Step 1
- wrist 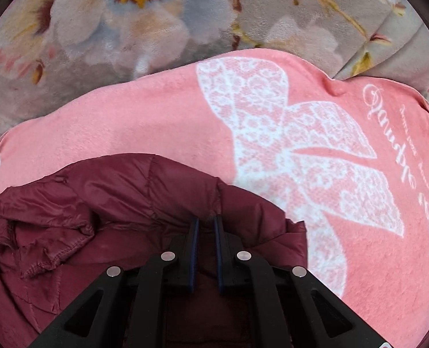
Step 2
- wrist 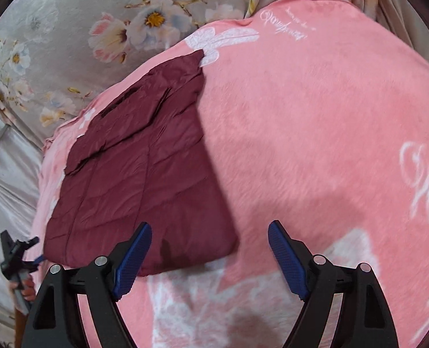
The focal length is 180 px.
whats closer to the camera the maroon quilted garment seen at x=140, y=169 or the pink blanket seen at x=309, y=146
The pink blanket is the nearer one.
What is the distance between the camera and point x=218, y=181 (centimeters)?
It's about 16.9 centimeters away.
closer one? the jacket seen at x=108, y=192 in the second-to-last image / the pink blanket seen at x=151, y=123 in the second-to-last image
The jacket.
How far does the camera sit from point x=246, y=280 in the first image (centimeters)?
About 6.8 centimeters from the camera.
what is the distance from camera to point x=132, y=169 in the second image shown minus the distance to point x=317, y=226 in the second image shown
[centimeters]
That's about 10.6 centimeters.
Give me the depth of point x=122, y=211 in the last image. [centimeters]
Around 17.6 centimeters.
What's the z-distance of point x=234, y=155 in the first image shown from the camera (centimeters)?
Around 14.0 centimeters.
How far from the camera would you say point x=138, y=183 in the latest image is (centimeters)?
Point x=138, y=183 in the latest image sits about 19.6 centimeters away.
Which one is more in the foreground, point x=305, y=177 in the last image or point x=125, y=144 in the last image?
Point x=305, y=177 in the last image is in front.
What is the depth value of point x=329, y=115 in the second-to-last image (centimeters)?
Depth: 16.3 centimeters.
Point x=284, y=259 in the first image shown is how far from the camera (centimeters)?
The depth is 8.5 centimeters.
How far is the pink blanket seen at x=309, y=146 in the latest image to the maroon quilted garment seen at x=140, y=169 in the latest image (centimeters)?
Somewhere around 19.1 centimeters.
